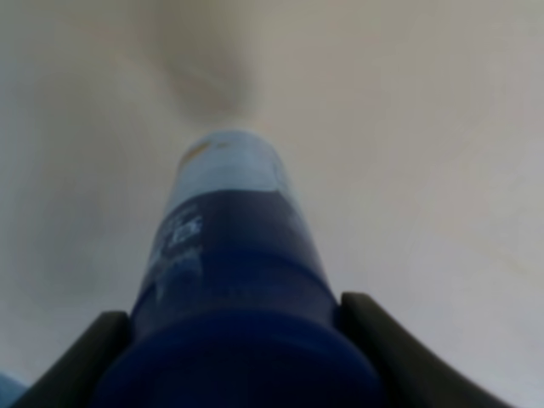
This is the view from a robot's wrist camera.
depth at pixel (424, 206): 33 centimeters
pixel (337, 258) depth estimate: 34 centimeters
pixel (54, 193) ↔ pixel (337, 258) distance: 18 centimeters
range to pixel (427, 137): 32 centimeters
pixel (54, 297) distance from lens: 35 centimeters
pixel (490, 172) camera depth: 32 centimeters
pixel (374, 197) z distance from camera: 33 centimeters
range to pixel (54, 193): 33 centimeters
